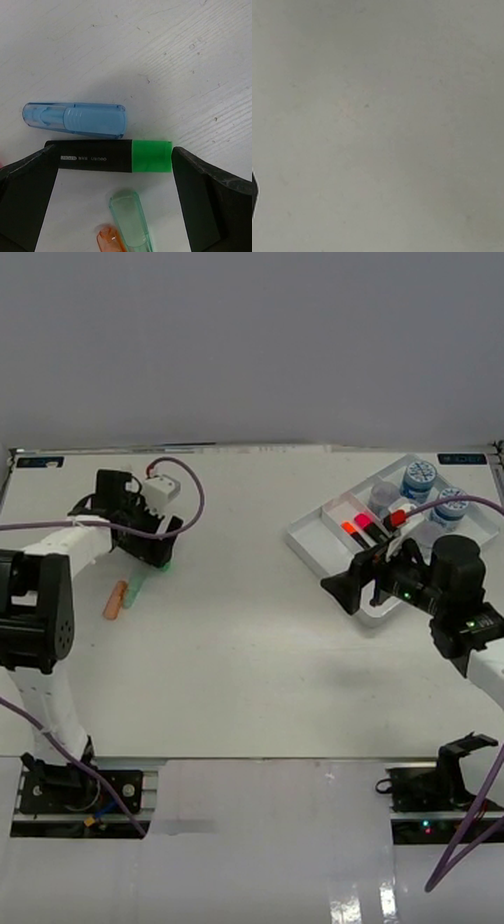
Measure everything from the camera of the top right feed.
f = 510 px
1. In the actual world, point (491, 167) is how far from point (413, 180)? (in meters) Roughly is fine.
approximately 0.05 meters
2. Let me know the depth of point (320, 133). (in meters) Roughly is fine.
approximately 0.38 meters
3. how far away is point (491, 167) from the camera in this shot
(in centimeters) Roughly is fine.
approximately 34 centimeters
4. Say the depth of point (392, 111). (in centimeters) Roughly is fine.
approximately 38 centimeters
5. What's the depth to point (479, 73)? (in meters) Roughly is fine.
approximately 0.37 meters
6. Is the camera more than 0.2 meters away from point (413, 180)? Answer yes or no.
yes
